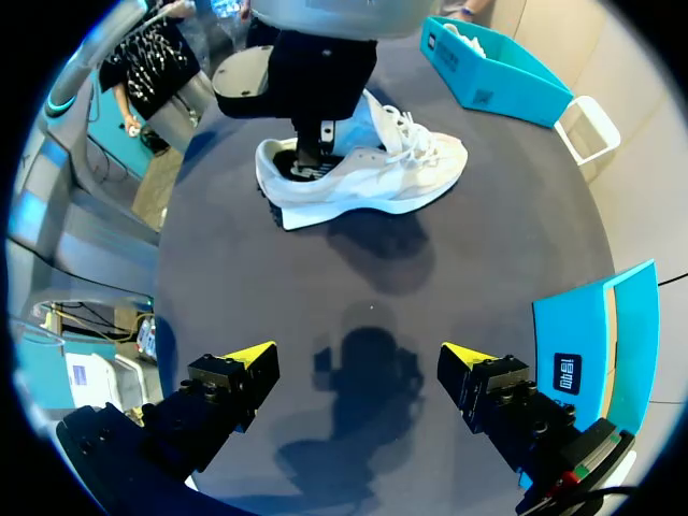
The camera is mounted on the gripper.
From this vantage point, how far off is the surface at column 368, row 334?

Approximately 269 millimetres.

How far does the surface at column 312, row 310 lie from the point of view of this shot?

Approximately 279 millimetres.

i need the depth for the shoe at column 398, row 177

Approximately 250 millimetres.

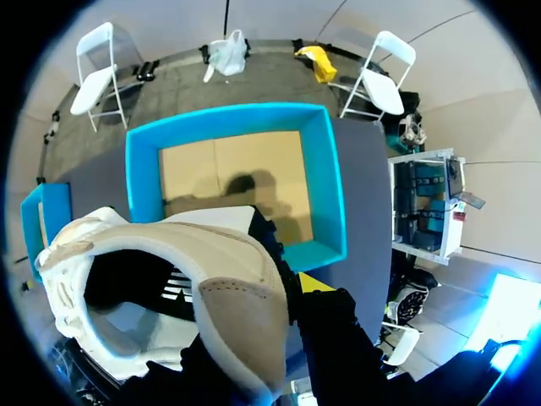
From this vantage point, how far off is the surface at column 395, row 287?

Approximately 1293 millimetres.

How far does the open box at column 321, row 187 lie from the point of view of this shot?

Approximately 371 millimetres.

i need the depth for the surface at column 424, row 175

Approximately 1028 millimetres.

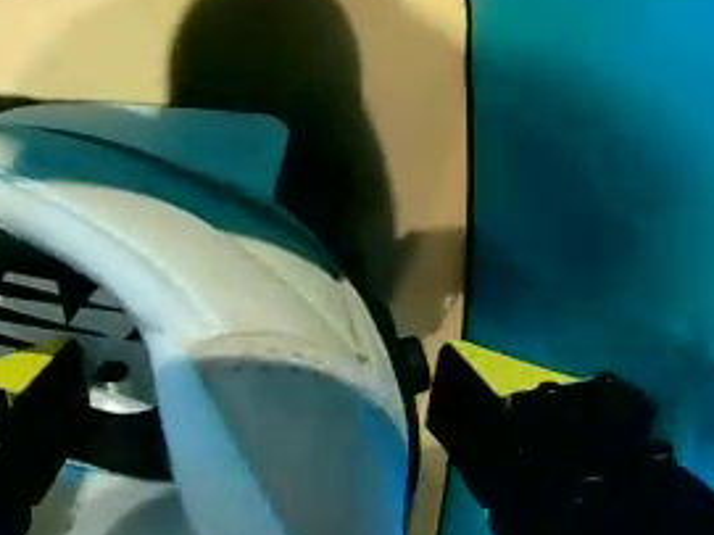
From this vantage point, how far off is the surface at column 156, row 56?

Approximately 129 millimetres.

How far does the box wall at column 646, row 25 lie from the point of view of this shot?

Approximately 83 millimetres.

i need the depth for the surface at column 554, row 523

Approximately 69 millimetres.

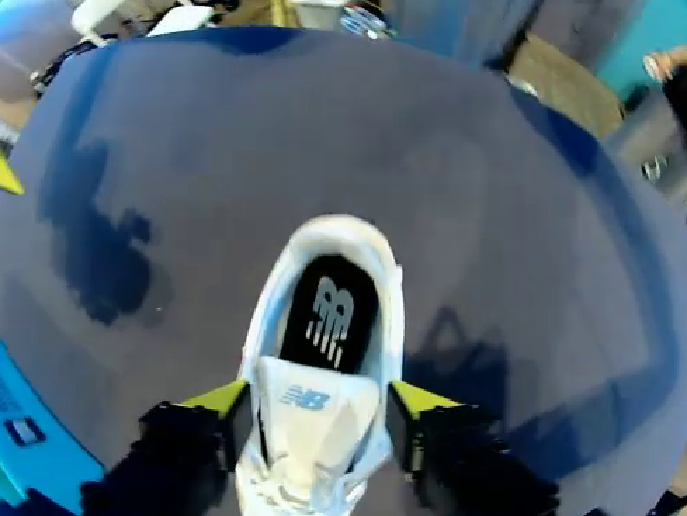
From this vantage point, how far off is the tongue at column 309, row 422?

Approximately 140 millimetres.

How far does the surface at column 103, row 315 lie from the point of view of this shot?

Approximately 249 millimetres.

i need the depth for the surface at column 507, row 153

Approximately 273 millimetres.

